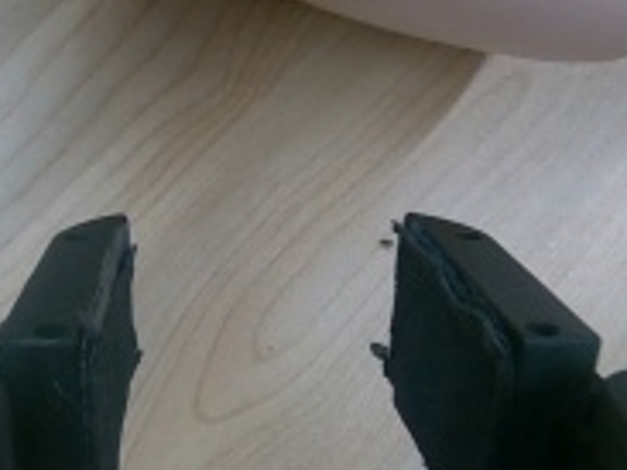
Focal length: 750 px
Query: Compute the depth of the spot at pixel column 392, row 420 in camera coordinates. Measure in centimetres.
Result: 19 centimeters.
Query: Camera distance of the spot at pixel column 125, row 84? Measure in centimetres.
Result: 19 centimeters.
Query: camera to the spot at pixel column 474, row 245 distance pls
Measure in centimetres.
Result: 10 centimeters.
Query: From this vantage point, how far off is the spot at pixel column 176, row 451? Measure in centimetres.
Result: 18 centimeters.
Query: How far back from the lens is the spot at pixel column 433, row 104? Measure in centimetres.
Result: 20 centimeters.
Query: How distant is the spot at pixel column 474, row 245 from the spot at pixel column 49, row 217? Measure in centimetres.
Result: 12 centimeters.
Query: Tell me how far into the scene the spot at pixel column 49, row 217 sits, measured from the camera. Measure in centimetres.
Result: 18 centimeters.
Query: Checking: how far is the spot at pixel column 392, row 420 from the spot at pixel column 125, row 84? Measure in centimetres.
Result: 11 centimeters.
